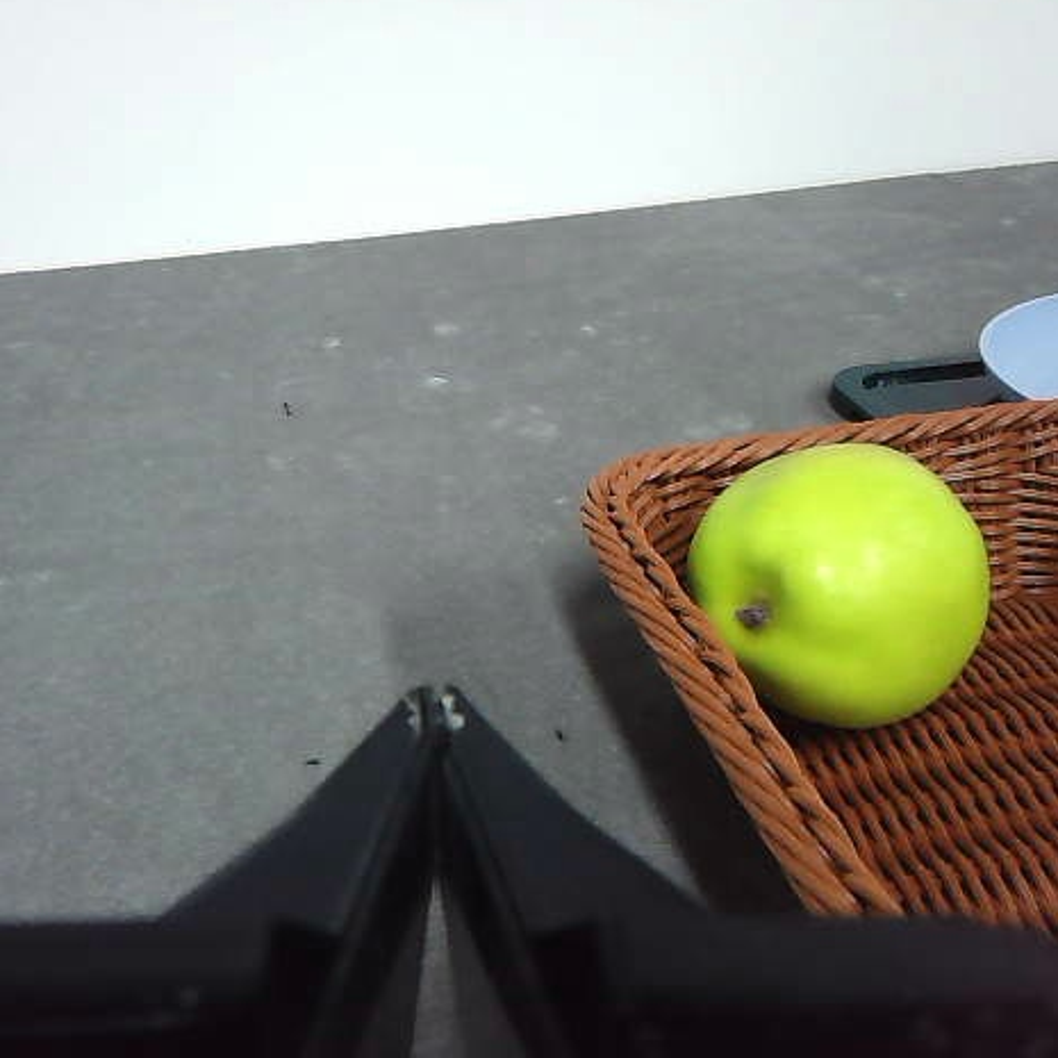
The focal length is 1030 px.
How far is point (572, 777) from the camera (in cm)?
29.4
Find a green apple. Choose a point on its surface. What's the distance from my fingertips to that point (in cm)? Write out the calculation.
Where the fingertips would meet: pixel (433, 722), depth ≈ 13.3 cm
Green apple: pixel (838, 558), depth ≈ 24.6 cm
Ahead = object depth - fingertip depth = 24.6 - 13.3 = 11.3 cm
Right of the fingertips ≈ 9.6 cm
Down from the fingertips ≈ -1.6 cm
Straight-line distance = sqrt(ahead^2 + right^2 + down^2) = sqrt(11.3^2 + 9.6^2 + (-1.6)^2) = 14.9 cm
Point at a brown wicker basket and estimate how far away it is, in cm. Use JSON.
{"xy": [995, 806], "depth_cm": 25.8}
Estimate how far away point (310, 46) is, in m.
0.691
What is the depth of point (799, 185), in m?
0.802
